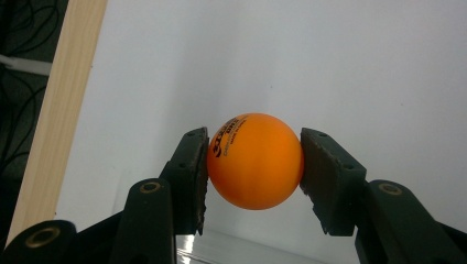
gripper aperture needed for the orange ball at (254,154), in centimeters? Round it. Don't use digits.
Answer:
Three centimetres.
